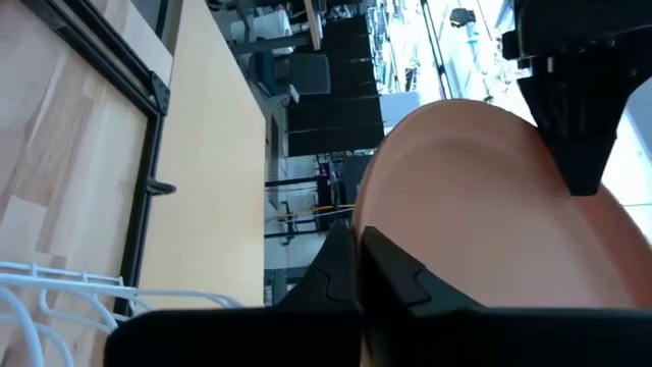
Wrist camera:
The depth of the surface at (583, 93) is one hundred sixty-four millimetres.
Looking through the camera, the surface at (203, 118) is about eight hundred eighty-seven millimetres away.
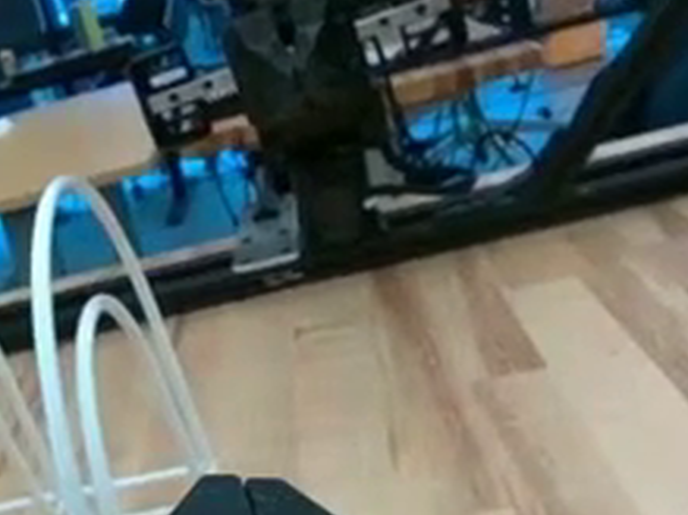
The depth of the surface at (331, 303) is six hundred eleven millimetres.
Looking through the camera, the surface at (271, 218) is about seven hundred sixty-two millimetres away.
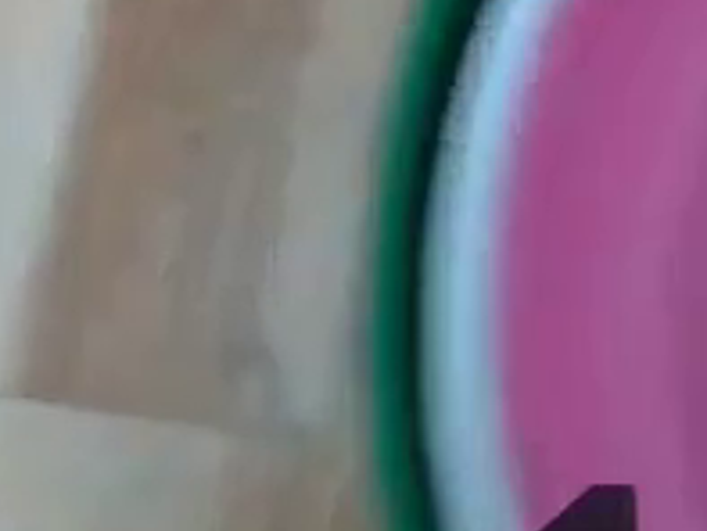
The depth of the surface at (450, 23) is one hundred fifty-five millimetres.
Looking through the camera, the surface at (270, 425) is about one hundred eighty-five millimetres away.
